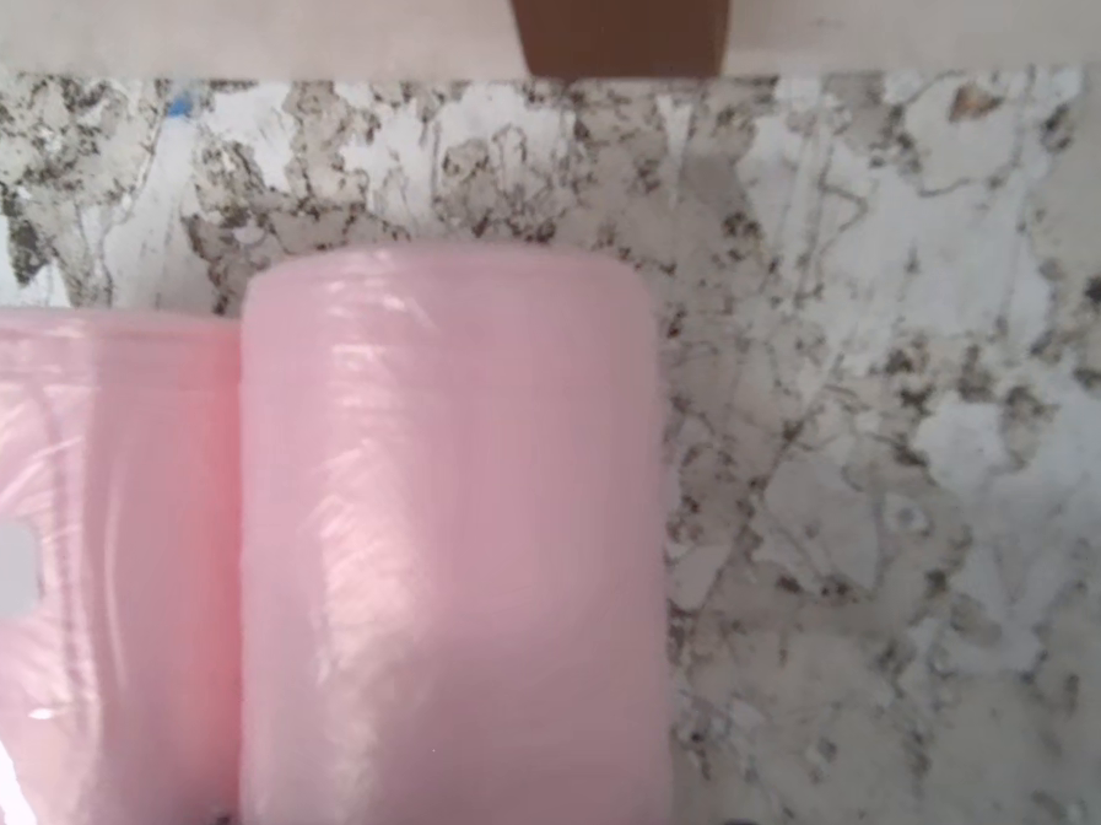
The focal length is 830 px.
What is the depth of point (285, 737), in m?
0.083
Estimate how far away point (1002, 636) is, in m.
0.103
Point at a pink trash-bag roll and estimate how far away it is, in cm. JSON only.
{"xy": [457, 786], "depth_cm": 7.7}
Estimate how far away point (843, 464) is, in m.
0.109
